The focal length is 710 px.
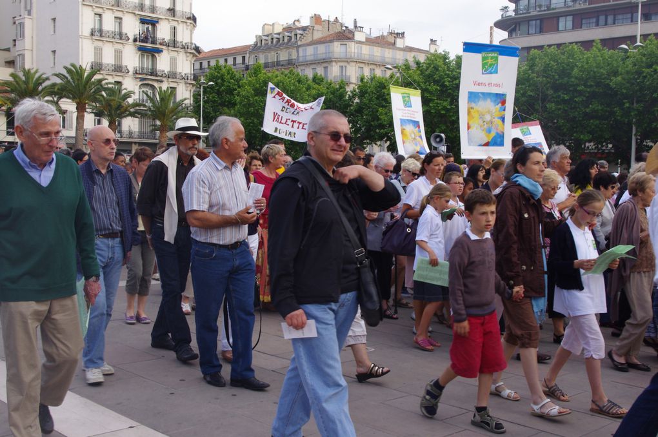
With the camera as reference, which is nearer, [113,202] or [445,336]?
[113,202]

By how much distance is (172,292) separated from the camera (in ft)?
21.2

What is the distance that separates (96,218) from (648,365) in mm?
5530

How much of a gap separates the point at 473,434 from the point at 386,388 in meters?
1.11

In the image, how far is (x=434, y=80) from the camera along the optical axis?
54375 millimetres

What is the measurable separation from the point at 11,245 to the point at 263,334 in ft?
12.9

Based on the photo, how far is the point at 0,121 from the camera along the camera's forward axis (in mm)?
65250

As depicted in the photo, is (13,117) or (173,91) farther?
(173,91)

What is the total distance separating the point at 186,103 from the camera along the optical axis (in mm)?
73875

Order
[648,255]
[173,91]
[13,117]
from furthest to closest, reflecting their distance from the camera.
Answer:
[173,91]
[648,255]
[13,117]

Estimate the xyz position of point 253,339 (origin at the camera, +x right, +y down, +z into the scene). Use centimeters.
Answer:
(-79, 127, 741)

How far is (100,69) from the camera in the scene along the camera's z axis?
68188 millimetres

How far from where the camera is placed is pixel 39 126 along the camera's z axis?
4.28 m

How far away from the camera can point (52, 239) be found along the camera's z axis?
4.24 meters

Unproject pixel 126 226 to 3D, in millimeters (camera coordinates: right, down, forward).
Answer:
(-1756, 73, 6113)

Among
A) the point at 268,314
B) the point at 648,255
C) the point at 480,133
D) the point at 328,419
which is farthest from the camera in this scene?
the point at 480,133

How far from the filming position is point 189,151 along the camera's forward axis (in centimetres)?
652

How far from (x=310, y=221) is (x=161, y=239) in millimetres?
3220

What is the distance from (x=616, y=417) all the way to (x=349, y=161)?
279 cm

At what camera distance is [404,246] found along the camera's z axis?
8297mm

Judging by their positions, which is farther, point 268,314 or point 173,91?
point 173,91

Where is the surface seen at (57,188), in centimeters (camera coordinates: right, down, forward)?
(-166, -18, 431)

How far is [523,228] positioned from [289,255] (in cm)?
255
